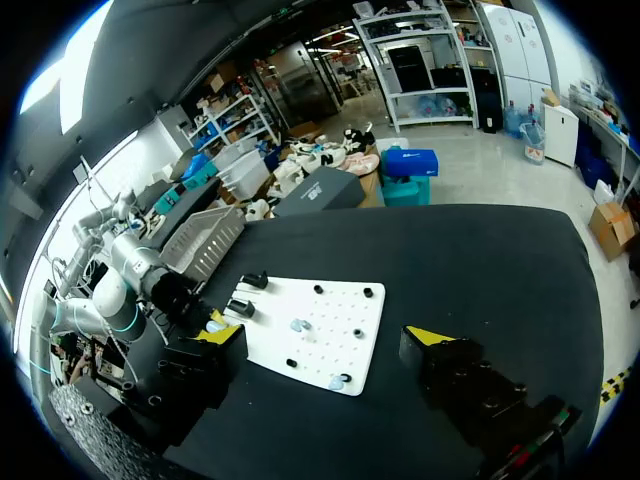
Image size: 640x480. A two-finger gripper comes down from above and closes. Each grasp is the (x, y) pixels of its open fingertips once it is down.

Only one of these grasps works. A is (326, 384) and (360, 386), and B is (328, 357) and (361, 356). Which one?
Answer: A

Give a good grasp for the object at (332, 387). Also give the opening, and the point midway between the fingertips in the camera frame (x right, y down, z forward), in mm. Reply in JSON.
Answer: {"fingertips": [[320, 379], [367, 390]], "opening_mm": 61, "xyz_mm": [22, 157, 210]}

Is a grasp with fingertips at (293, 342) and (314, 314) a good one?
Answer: Yes

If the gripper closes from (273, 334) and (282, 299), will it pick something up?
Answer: No

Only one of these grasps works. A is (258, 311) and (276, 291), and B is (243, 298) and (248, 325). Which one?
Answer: B

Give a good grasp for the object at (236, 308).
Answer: [[240, 323], [251, 299]]

